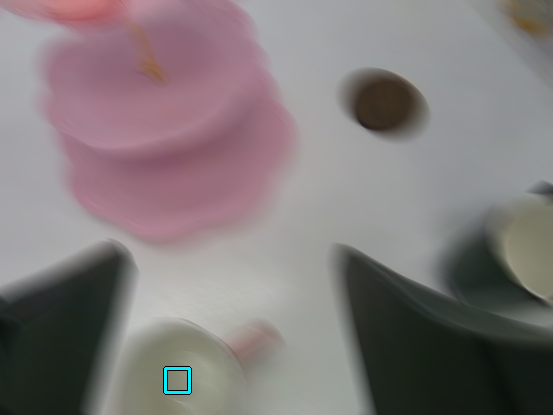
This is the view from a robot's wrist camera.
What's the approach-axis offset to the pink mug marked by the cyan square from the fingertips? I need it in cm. 0.8 cm.
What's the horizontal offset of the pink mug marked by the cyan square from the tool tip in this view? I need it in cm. Left by 5.5 cm.
